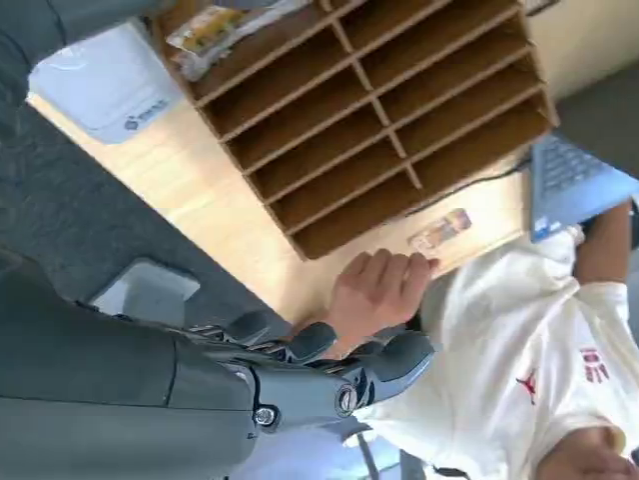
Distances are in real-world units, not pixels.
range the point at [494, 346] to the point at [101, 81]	26.4 inches
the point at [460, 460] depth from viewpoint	26.3 inches
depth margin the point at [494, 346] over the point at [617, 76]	9.6 inches
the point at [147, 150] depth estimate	14.5 inches
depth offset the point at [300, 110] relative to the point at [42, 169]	-33.7 inches
